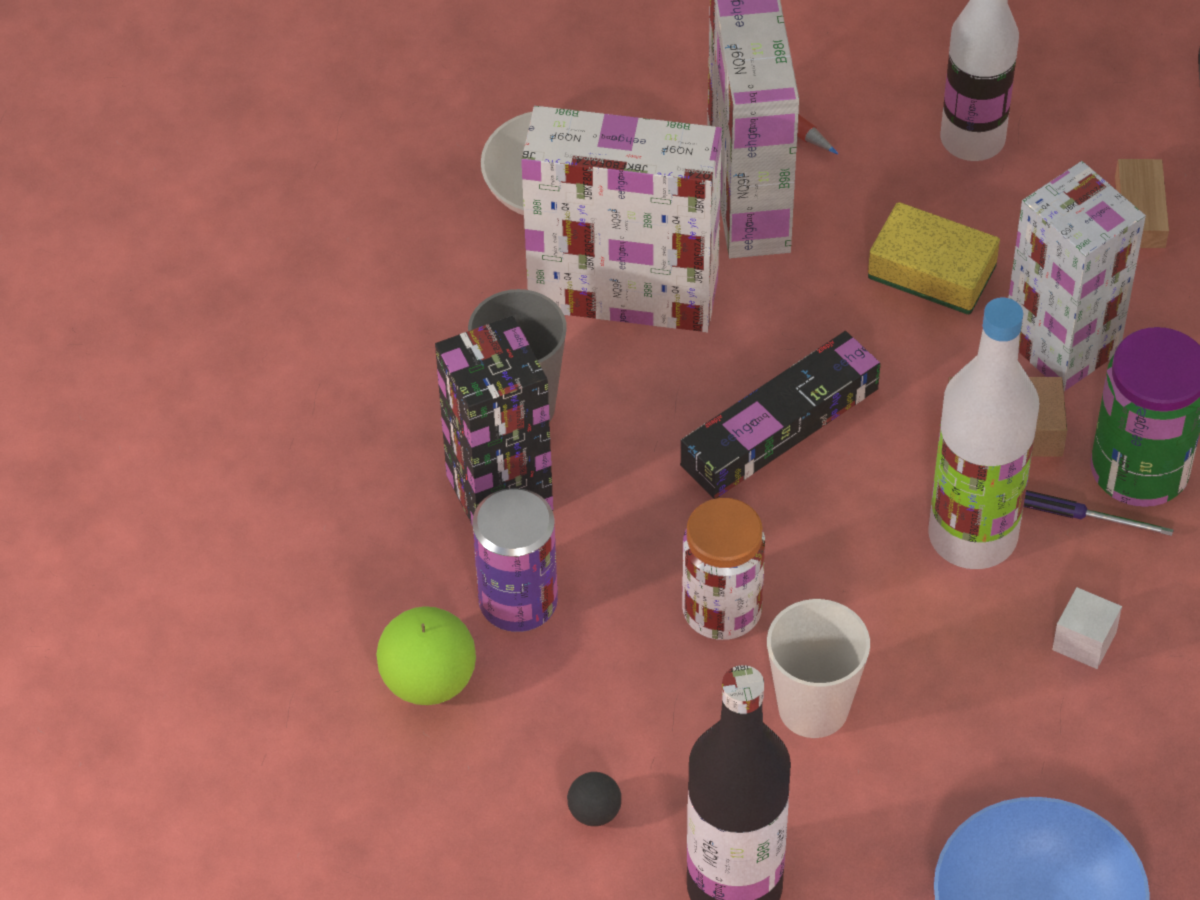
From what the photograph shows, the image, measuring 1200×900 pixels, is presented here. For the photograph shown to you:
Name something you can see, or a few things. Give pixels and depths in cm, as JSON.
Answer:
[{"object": "box", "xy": [753, 123], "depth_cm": 284.6}, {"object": "cup", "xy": [816, 664], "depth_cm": 271.8}]

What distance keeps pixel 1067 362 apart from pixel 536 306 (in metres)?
0.459

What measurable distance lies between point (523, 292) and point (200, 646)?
1.324ft

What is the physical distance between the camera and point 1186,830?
2.650 meters

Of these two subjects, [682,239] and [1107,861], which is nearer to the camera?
[1107,861]

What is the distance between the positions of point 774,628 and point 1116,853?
319mm

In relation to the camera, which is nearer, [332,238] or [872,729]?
[872,729]

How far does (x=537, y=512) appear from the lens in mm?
2688

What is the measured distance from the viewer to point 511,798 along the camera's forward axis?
2.675 m

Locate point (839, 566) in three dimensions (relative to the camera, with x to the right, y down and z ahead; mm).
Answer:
(201, 98, 2800)

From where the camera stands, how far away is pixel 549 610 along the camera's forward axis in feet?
9.052

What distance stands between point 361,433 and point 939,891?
0.665 meters

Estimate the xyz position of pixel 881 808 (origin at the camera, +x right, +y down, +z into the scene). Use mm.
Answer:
(225, 286, 2665)

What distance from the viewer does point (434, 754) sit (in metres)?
2.700

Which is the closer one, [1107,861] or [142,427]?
[1107,861]

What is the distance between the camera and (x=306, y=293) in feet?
9.765

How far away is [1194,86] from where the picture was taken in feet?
10.186

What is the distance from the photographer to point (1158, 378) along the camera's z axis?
8.930 feet
